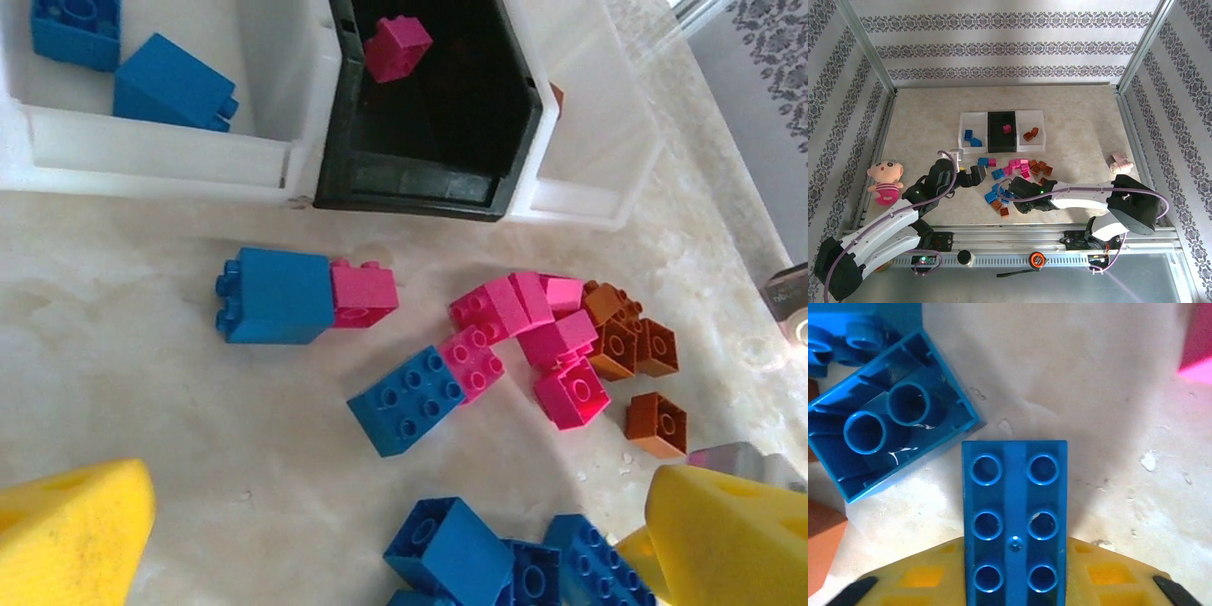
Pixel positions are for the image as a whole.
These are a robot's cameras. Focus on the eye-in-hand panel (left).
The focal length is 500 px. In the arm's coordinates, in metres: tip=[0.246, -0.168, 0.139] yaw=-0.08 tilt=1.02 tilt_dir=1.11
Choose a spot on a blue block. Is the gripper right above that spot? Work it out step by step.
Blue block: at (276, 294)
Going straight down, the gripper lands at: (226, 517)
Offset right in the image ≈ -0.001 m
Offset up in the image ≈ 0.082 m
Image right, in the arm's axes = (cos(yaw), sin(yaw)) = (cos(-0.08), sin(-0.08)) = (0.997, -0.080)
Image up, in the arm's axes = (-sin(yaw), cos(yaw)) = (0.080, 0.997)
Move = offset right · image right + offset up · image up = -0.001 · (0.997, -0.080) + 0.082 · (0.080, 0.997) = (0.006, 0.082) m
Goal = tip + move = (0.246, -0.168) + (0.006, 0.082) = (0.252, -0.086) m
Distance to move = √(0.006² + 0.082²) = 0.082 m
Lined up (within 0.02 m)? 0.082 ≥ 0.02, so no
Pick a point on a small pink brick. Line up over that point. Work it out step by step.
Small pink brick: at (363, 293)
Going straight down, the gripper lands at: (226, 517)
Offset right in the image ≈ 0.038 m
Offset up in the image ≈ 0.093 m
Image right, in the arm's axes = (cos(yaw), sin(yaw)) = (cos(-0.08), sin(-0.08)) = (0.997, -0.080)
Image up, in the arm's axes = (-sin(yaw), cos(yaw)) = (0.080, 0.997)
Move = offset right · image right + offset up · image up = 0.038 · (0.997, -0.080) + 0.093 · (0.080, 0.997) = (0.045, 0.090) m
Goal = tip + move = (0.246, -0.168) + (0.045, 0.090) = (0.291, -0.078) m
Distance to move = √(0.045² + 0.090²) = 0.101 m
Lined up before the move (within 0.02 m)? 0.101 ≥ 0.02, so no
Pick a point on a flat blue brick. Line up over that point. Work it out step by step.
Flat blue brick: at (407, 401)
Going straight down, the gripper lands at: (226, 517)
Offset right in the image ≈ 0.069 m
Offset up in the image ≈ 0.052 m
Image right, in the arm's axes = (cos(yaw), sin(yaw)) = (cos(-0.08), sin(-0.08)) = (0.997, -0.080)
Image up, in the arm's axes = (-sin(yaw), cos(yaw)) = (0.080, 0.997)
Move = offset right · image right + offset up · image up = 0.069 · (0.997, -0.080) + 0.052 · (0.080, 0.997) = (0.073, 0.046) m
Goal = tip + move = (0.246, -0.168) + (0.073, 0.046) = (0.319, -0.122) m
Distance to move = √(0.073² + 0.046²) = 0.086 m
Lined up before the move (within 0.02 m)? 0.086 ≥ 0.02, so no
